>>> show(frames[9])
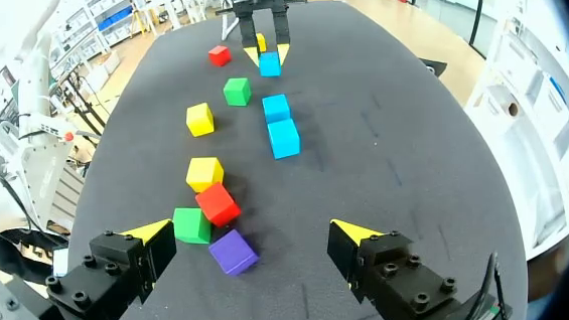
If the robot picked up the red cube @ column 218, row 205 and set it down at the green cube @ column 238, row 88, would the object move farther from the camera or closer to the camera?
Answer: farther
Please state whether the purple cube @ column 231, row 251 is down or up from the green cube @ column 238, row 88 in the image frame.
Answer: down
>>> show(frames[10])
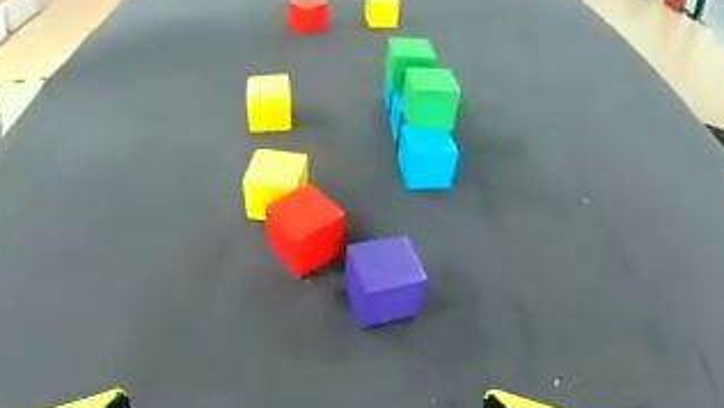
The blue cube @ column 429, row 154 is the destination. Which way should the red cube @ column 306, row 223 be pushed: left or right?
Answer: right
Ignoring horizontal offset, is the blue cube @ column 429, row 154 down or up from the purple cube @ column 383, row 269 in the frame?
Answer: up
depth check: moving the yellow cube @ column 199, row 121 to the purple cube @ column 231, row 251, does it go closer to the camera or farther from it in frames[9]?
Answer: closer
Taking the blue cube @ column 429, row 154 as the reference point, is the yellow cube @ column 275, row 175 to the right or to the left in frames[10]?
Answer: left
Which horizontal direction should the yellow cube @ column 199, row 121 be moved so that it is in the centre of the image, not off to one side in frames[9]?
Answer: right
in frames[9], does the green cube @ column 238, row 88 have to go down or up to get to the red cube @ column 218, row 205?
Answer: down
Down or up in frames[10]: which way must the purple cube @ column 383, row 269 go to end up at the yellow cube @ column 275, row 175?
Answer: up
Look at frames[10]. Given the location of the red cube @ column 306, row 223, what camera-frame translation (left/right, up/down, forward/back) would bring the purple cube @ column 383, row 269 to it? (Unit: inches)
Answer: left: 1.4, up: 0.8 and forward: 0.7
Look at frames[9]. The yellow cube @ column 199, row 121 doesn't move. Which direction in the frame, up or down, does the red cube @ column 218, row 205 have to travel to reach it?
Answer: up
